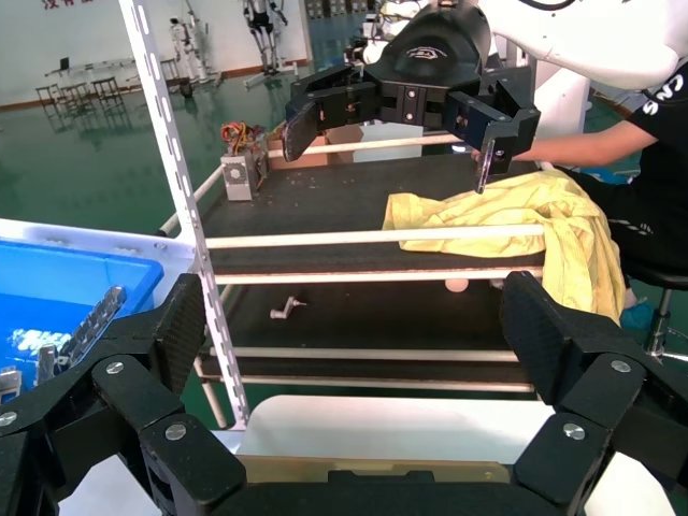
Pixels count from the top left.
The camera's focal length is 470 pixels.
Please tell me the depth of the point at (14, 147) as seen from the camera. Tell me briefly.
The range from the camera to the point at (14, 147) is 504.9 centimetres.

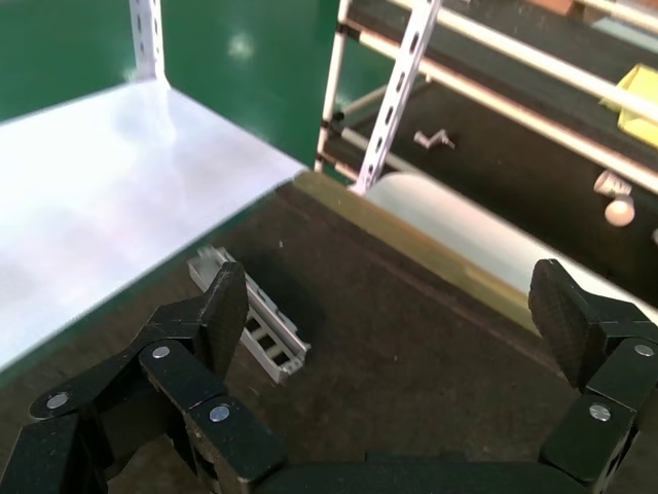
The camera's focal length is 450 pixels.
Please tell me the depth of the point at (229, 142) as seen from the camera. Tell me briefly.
The range from the camera to the point at (229, 142) is 74.7 centimetres.

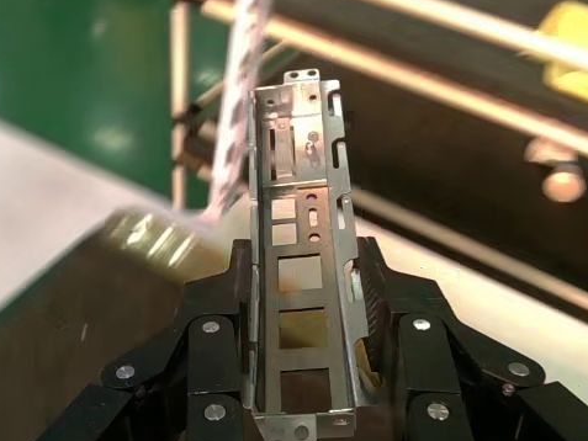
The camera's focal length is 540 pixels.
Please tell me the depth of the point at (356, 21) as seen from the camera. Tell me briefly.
The range from the camera to the point at (356, 21) is 93.0 centimetres.

